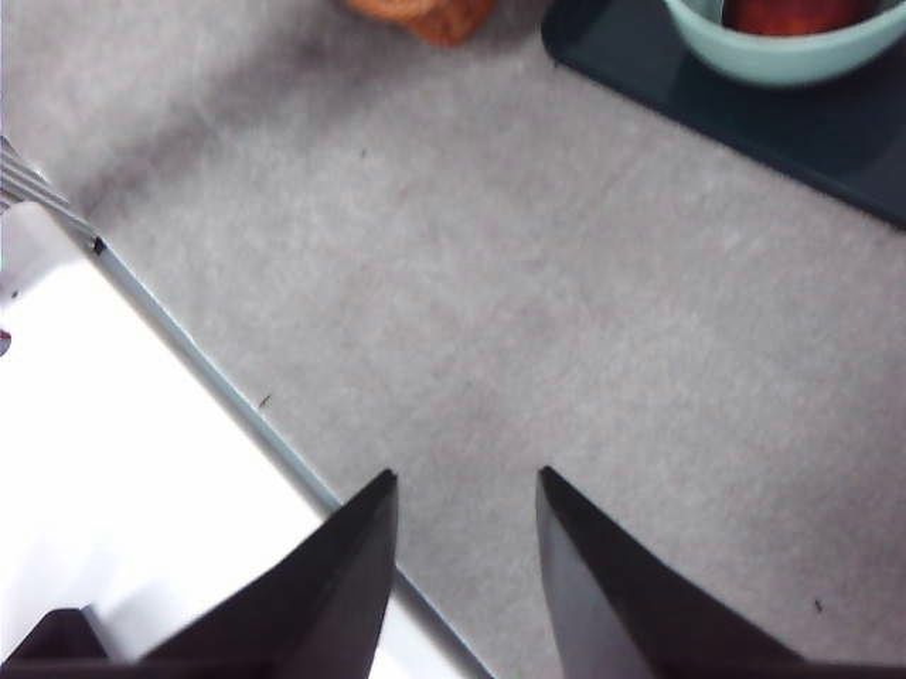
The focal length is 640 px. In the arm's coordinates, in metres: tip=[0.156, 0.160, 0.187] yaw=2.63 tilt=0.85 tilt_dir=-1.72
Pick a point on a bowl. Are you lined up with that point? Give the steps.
Bowl: at (793, 51)
Going straight down, the gripper lands at: (611, 559)
Error right in the picture ~ 0.095 m
Error up in the picture ~ 0.181 m
Picture right, in the arm's axes = (cos(yaw), sin(yaw)) = (cos(2.63), sin(2.63)) = (-0.872, 0.490)
Picture up, in the arm's axes = (-sin(yaw), cos(yaw)) = (-0.490, -0.872)
Move = error right * picture right + error up * picture up = 0.095 * (-0.872, 0.490) + 0.181 * (-0.490, -0.872) = (-0.172, -0.111) m
New position = tip + move = (0.156, 0.160) + (-0.172, -0.111) = (-0.016, 0.049) m
Distance to move = sqrt((-0.172)**2 + (-0.111)**2) = 0.205 m
Lined up (within 0.02 m)? 0.205 >= 0.02, so no
